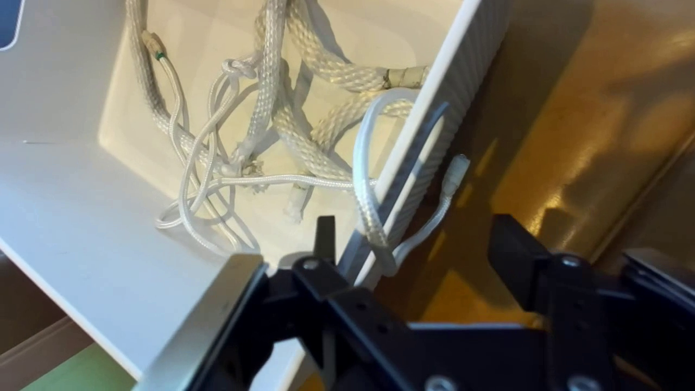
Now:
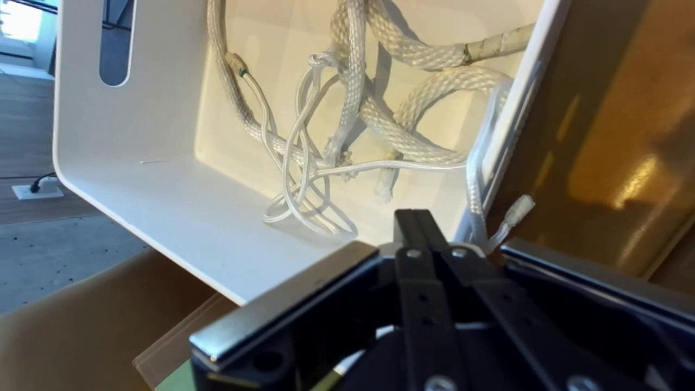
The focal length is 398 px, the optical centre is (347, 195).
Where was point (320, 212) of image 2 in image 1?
[224, 221]
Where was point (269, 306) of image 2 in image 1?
on the gripper
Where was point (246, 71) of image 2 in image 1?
[164, 55]
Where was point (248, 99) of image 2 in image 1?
[162, 85]
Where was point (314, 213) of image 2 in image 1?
[217, 221]
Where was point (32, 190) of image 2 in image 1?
out of view
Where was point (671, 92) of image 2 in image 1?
[578, 135]
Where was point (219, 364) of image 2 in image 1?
on the gripper
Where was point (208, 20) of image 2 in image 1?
out of view
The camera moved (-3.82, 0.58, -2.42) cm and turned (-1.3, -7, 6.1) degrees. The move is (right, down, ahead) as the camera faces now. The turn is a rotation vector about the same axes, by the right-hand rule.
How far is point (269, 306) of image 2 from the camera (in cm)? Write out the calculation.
Same point in image 1: it moves with the camera, so can't triangulate
Depth by eye ≈ 10.2 cm
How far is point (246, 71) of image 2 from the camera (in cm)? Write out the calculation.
Same point in image 1: (164, 55)
Lens distortion: small
Without the rotation = (164, 55) rotated by (1.3, 7, -6.1) degrees = (205, 69)
Disparity in x = 205 − 246 = -41 px
Pixels from centre = 205 − 347 = -142 px
Depth = (focal length × move right − pixels from centre × move ahead) ÷ disparity = (398 × (-3.82) − (-142) × (-2.42)) ÷ (-41) = (-1520.36 − 343.64) ÷ (-41) = -1864 ÷ (-41) = 45.5 cm
